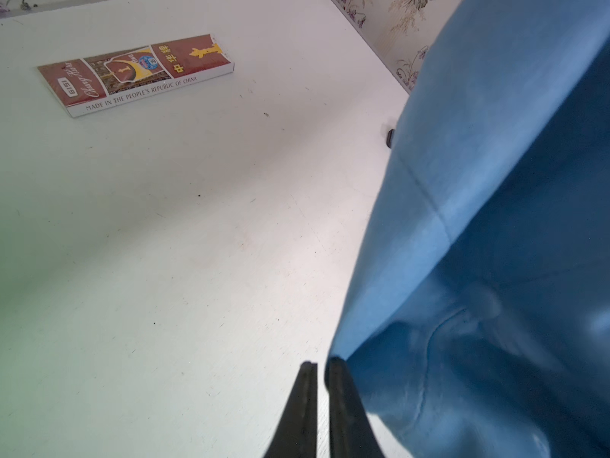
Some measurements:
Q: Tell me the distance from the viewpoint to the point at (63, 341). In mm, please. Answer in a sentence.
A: The estimated depth of the point at (63, 341) from the camera is 227 millimeters.
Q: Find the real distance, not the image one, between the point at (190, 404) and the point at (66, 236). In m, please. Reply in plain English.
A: Straight-line distance, the point at (190, 404) to the point at (66, 236): 0.181 meters.
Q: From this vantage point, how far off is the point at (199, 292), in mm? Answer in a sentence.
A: From where the picture was taken, the point at (199, 292) is about 270 millimeters away.
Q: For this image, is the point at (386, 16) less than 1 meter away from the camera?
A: Yes.
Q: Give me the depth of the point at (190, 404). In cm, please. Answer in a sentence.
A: The point at (190, 404) lies at roughly 24.1 centimeters from the camera.
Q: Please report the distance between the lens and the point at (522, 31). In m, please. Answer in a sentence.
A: Along the camera's viewing axis, the point at (522, 31) is 0.061 meters out.
